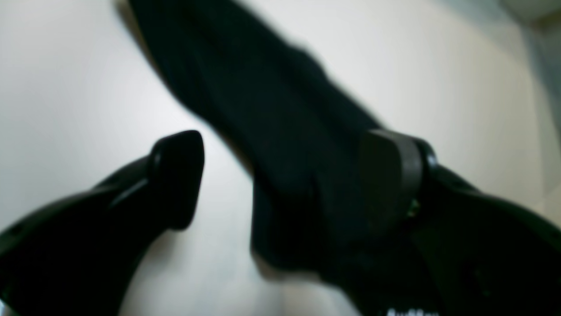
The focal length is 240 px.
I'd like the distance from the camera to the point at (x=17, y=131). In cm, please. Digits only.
13.9
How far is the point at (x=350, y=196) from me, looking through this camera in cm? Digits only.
19.9
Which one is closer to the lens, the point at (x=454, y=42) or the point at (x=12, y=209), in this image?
point at (x=12, y=209)
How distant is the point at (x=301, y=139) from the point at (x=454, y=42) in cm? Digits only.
31.2
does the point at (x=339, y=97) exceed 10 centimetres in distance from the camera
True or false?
true
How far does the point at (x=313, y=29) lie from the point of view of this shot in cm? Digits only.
24.4
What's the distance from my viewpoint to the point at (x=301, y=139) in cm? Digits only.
21.6
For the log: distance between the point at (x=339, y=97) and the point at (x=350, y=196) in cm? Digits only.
9.4
